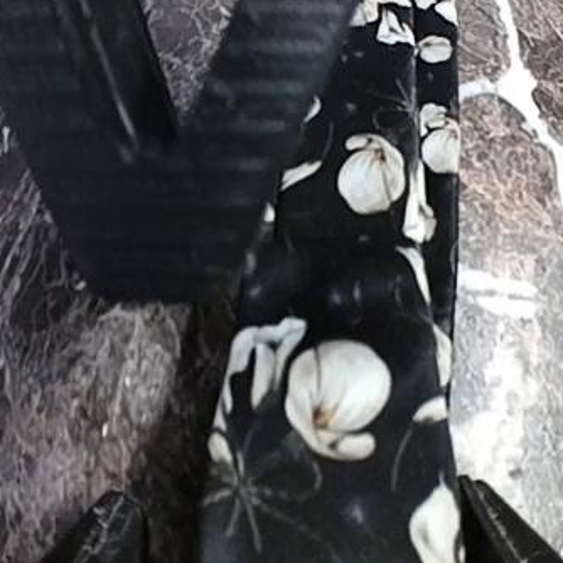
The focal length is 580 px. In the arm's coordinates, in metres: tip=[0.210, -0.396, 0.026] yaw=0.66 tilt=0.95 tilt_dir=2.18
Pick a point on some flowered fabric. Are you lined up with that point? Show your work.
Flowered fabric: at (329, 511)
Where the gripper would land if lowered vertically: (297, 516)
Gap right in the picture ~ 0.003 m
Gap up in the picture ~ 0.000 m
Picture right, in the arm's axes = (cos(yaw), sin(yaw)) = (cos(0.66), sin(0.66)) = (0.790, 0.613)
Picture up, in the arm's axes = (-sin(yaw), cos(yaw)) = (-0.613, 0.790)
Move = gap right * picture right + gap up * picture up = 0.003 * (0.790, 0.613) + 0.000 * (-0.613, 0.790) = (0.002, 0.002) m
New position = tip + move = (0.210, -0.396) + (0.002, 0.002) = (0.212, -0.394) m
Length of the move = sqrt(0.002**2 + 0.002**2) = 0.003 m
Lined up (within 0.02 m)? 0.003 < 0.02, so yes
